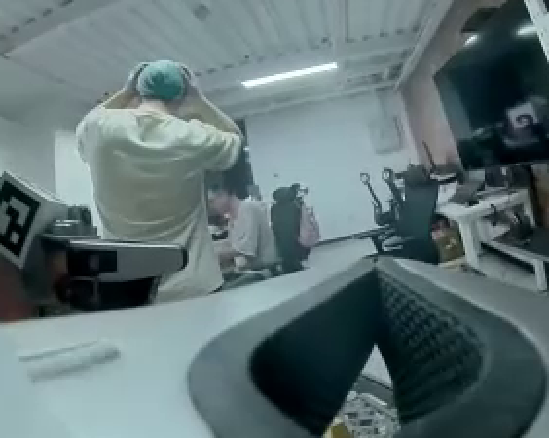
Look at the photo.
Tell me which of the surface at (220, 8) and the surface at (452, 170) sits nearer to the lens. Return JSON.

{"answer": "surface at (220, 8)"}

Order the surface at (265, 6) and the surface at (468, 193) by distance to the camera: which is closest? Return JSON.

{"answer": "surface at (468, 193)"}

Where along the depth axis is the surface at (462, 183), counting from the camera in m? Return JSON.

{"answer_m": 2.77}

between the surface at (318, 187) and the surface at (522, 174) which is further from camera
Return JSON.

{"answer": "surface at (318, 187)"}

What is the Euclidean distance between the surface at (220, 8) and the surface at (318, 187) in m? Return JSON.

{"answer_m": 3.32}

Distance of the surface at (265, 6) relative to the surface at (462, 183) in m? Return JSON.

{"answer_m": 2.81}

